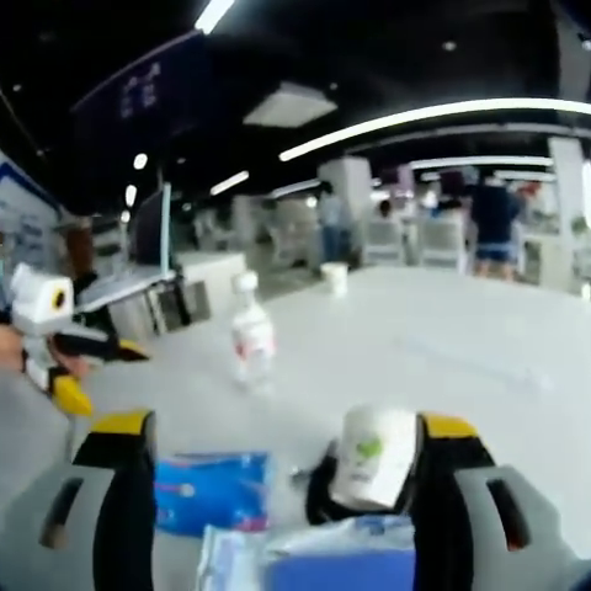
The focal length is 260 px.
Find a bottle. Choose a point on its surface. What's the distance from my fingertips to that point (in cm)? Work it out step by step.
Where the fingertips would meet: pixel (302, 407), depth ≈ 12.8 cm
Bottle: pixel (253, 329), depth ≈ 33.4 cm
Forward = object depth − fingertip depth = 33.4 − 12.8 = 20.6 cm
Right of the fingertips ≈ -4.7 cm
Down from the fingertips ≈ -1.8 cm
Total distance = √(forward² + right² + down²) = √(20.6² + (-4.7)² + (-1.8)²) = 21.2 cm
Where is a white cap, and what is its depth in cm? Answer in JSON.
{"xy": [245, 282], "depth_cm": 32.9}
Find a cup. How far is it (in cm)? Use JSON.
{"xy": [376, 450], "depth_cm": 17.3}
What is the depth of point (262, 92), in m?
2.404
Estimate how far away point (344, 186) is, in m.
4.472
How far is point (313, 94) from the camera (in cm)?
240.4
